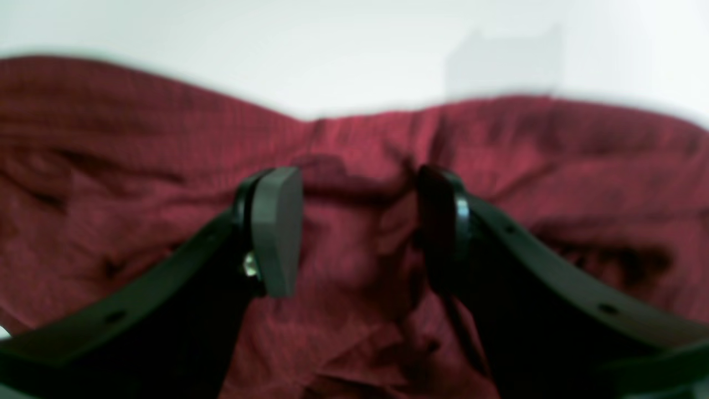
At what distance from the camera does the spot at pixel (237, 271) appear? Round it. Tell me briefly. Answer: The spot at pixel (237, 271) sits 8 cm from the camera.
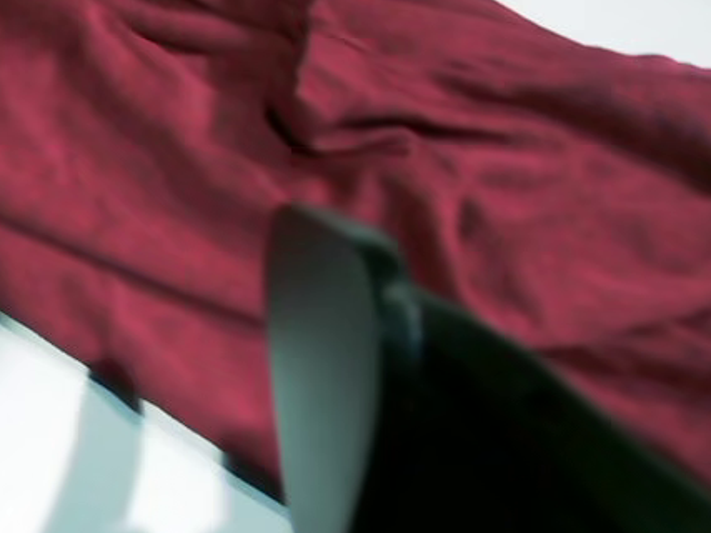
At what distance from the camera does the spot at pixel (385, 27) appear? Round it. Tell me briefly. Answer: The spot at pixel (385, 27) sits 35 cm from the camera.
